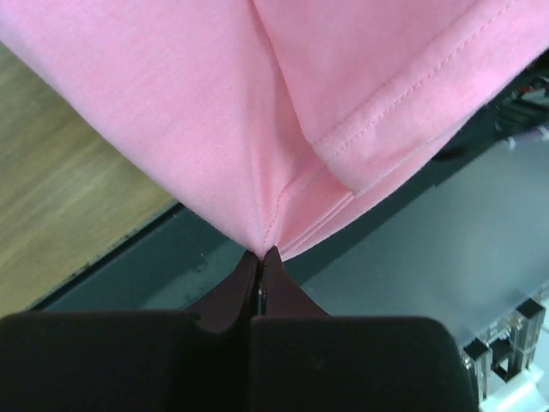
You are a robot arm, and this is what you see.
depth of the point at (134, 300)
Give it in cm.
about 21.8 centimeters
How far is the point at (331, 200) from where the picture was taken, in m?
about 0.137 meters
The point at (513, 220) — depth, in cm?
about 37.6 centimeters
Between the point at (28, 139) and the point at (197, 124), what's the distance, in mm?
about 86 millimeters
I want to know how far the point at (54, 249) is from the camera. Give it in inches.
about 7.0 inches
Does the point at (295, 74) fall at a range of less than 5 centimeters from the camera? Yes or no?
no
